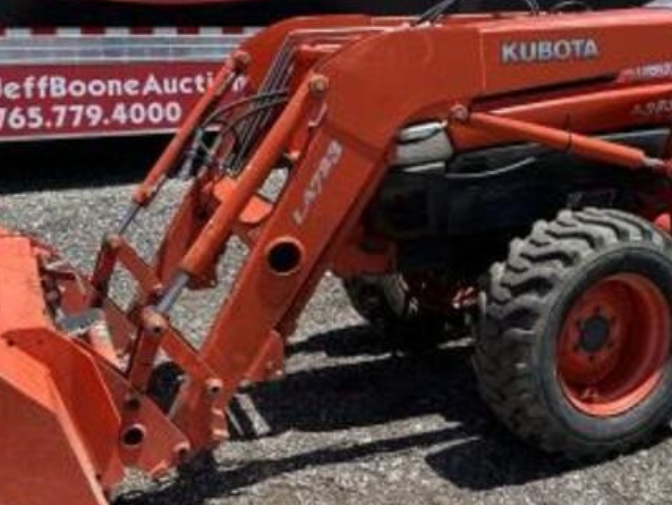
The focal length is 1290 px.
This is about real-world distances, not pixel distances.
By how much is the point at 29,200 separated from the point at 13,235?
144 inches

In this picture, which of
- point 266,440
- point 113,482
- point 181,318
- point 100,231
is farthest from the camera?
point 100,231

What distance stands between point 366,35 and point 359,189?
49 cm

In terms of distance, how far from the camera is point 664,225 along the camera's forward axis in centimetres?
446

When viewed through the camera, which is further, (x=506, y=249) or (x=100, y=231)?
(x=100, y=231)

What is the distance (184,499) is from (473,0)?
5550 millimetres

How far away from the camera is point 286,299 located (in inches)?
150

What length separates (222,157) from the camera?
4456 millimetres

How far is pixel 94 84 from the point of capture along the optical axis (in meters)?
8.44

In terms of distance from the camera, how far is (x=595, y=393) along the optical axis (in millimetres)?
4131

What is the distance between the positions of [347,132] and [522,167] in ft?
2.58

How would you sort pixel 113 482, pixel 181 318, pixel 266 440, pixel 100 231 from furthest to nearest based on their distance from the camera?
1. pixel 100 231
2. pixel 181 318
3. pixel 266 440
4. pixel 113 482

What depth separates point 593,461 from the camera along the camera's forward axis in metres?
4.02

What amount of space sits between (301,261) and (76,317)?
735mm

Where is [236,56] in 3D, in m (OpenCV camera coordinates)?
(-0.36, -0.72, 4.78)

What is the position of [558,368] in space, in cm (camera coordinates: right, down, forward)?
(69, 36, 401)

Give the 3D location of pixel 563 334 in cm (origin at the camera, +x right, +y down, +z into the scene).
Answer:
(70, 25, 398)

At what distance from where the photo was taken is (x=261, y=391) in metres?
4.78

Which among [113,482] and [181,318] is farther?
[181,318]

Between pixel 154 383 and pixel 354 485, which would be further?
pixel 154 383

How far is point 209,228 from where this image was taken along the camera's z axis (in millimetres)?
3729

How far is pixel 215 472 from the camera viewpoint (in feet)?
13.3

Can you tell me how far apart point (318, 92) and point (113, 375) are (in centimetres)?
98
